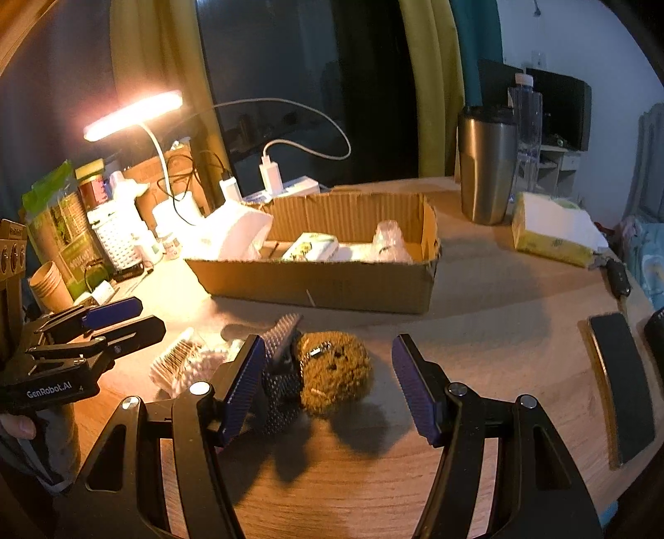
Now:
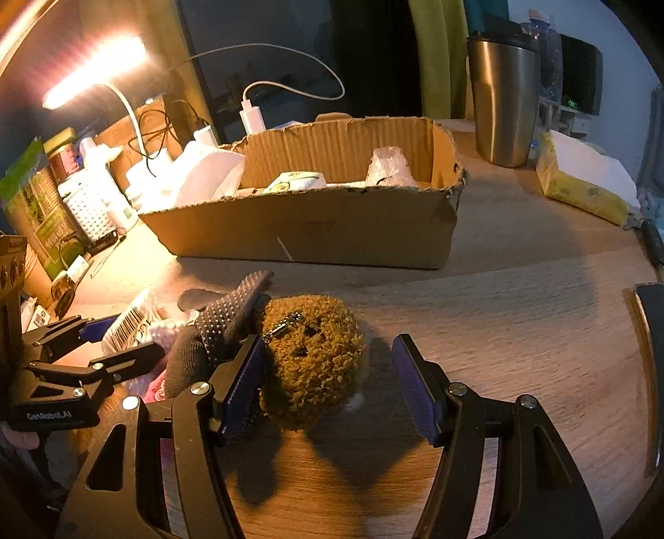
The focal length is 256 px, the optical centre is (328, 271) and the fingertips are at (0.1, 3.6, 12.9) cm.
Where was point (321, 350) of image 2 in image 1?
[345, 366]
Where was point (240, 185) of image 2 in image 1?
[266, 238]
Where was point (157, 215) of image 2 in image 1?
[205, 263]
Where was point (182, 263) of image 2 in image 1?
[217, 302]
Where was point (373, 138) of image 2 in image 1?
[377, 209]
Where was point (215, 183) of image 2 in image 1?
[249, 238]
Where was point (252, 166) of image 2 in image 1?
[276, 223]
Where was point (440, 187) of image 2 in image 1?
[424, 257]
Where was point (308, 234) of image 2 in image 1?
[330, 288]
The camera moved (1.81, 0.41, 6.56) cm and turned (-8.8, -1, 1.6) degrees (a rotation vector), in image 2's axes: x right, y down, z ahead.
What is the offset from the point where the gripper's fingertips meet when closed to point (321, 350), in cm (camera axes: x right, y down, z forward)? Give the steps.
Match in image 1: (345, 366)
Lens distortion: small
Corrected for the turn = (345, 366) rotated by (8.8, 1, -1.6) degrees = (351, 323)
Shift in x = 351 − 321 = 30 px
Pixels from centre = 351 − 328 = 23 px
Depth = (focal length × move right − pixels from centre × move ahead) / shift = (256 × 1.81 − 23 × 6.56) / 30 = (463.36 − 150.88) / 30 = 312.48 / 30 = 10.4 cm
Right of the camera = (x − centre x) × depth / focal length = (321 − 328) × 10.4 / 256 = -0.3 cm
Down from the camera = (y − centre y) × depth / focal length = (350 − 271) × 10.4 / 256 = 3.2 cm
From the fingertips = (right, down, depth) − fingertips = (-0.3, 3.2, 10.4) − (0.1, 3.6, 12.9) = (-0.4, -0.4, -2.5) cm
Between the fingers? yes
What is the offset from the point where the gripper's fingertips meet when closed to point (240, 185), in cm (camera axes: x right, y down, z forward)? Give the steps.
Match in image 1: (266, 238)
Lens distortion: too large to triangulate
Depth by eye ≈ 28.4 cm
Right of the camera ≈ -10.6 cm
Down from the camera ≈ -10.3 cm
From the fingertips = (right, down, depth) − fingertips = (-10.6, -10.3, 28.4) − (0.1, 3.6, 12.9) = (-10.7, -13.9, 15.5) cm
Between the fingers? no
